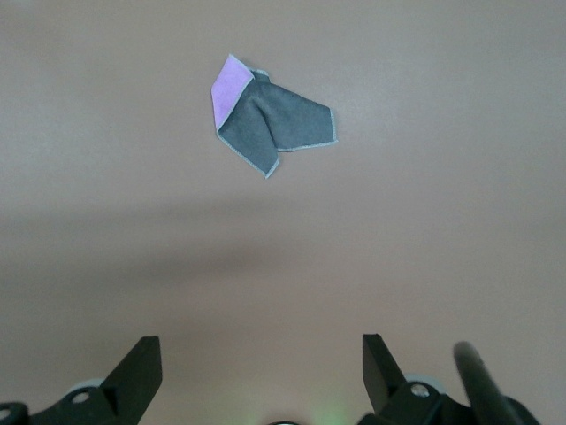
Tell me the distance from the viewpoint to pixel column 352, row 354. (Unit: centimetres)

~68.0 cm

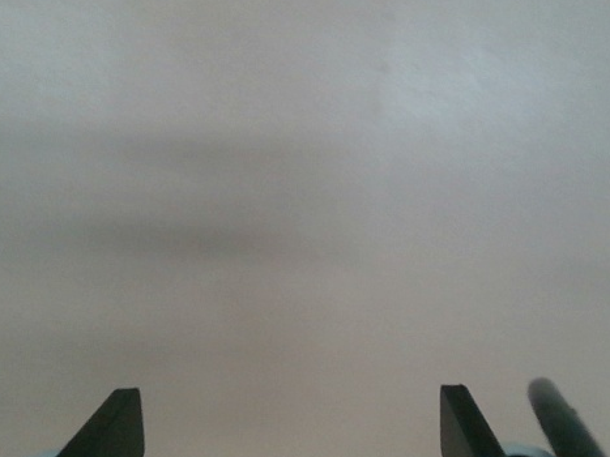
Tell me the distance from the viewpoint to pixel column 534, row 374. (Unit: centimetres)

~54.9 cm

